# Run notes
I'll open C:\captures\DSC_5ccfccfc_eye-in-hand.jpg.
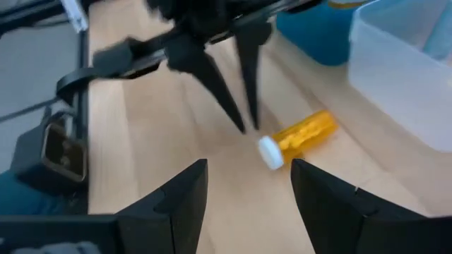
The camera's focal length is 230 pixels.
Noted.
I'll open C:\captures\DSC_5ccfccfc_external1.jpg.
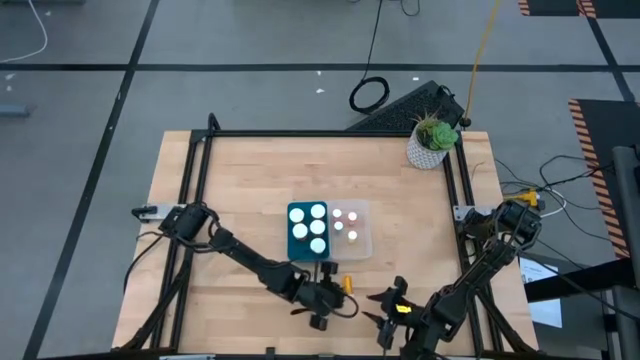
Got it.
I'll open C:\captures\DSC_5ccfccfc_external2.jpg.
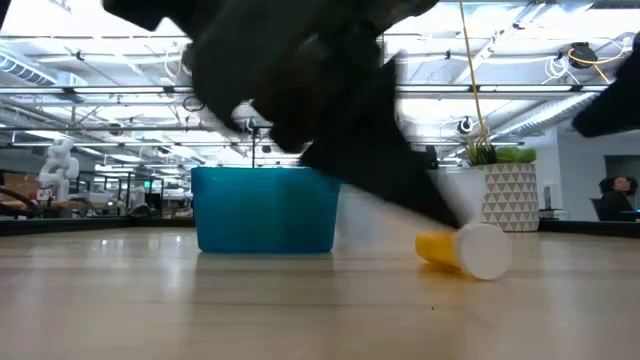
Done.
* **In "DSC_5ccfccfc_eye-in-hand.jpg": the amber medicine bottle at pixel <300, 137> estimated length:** 0.07 m
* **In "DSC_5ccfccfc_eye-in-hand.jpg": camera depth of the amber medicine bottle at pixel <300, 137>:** 0.18 m
